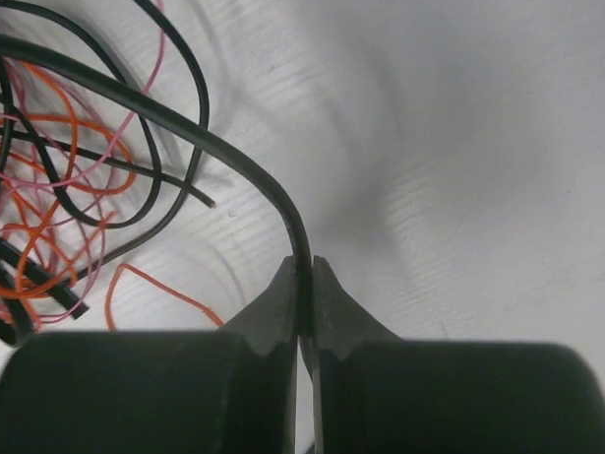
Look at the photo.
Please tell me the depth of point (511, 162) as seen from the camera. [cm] roughly 14.3 cm
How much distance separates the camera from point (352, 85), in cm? roughly 13.8 cm
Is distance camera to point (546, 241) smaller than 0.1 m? no
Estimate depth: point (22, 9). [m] roughly 0.133 m
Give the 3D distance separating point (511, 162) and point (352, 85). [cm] roughly 6.6 cm
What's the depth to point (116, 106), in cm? roughly 14.7 cm
